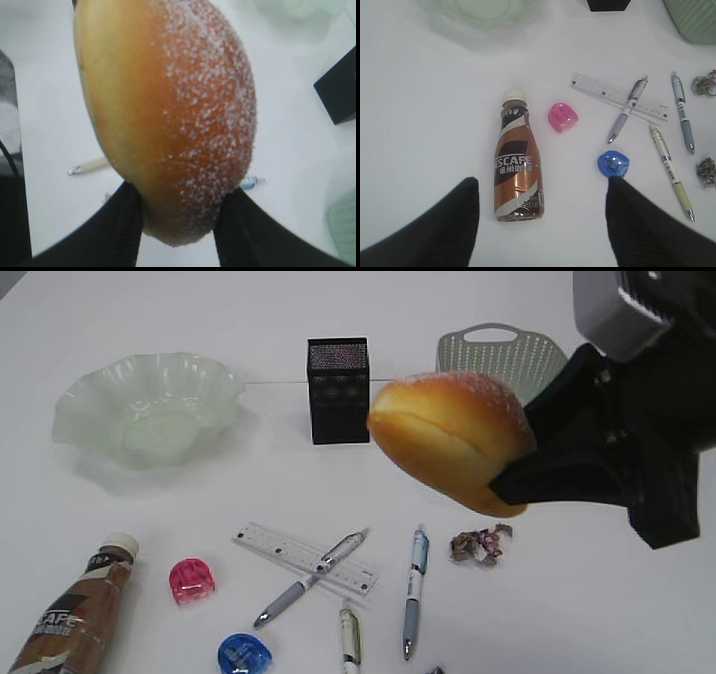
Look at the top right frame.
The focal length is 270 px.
(1) Measured side to side, is the coffee @ (518,167) larger than 13 cm?
A. Yes
B. No
Solution: B.
(2) how long is the coffee @ (518,167)
A. 16.2 cm
B. 11.4 cm
Solution: A.
(3) How far away does the coffee @ (518,167) sit from the point where this was shot?
A. 85.3 cm
B. 142.0 cm
C. 51.2 cm
D. 30.8 cm
Solution: D.
